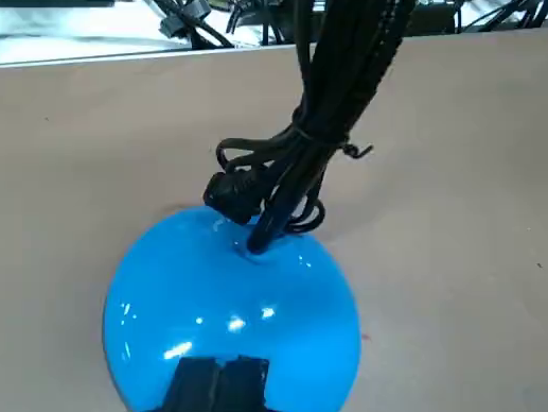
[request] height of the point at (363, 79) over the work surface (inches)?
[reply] 5.4
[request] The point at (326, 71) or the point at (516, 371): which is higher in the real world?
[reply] point at (326, 71)
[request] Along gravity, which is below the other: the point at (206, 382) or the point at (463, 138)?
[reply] point at (463, 138)
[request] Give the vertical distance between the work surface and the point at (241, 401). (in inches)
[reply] 3.6
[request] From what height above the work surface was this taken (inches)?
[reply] 8.4
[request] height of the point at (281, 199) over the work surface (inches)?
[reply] 2.8
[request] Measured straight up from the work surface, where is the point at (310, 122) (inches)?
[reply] 4.6
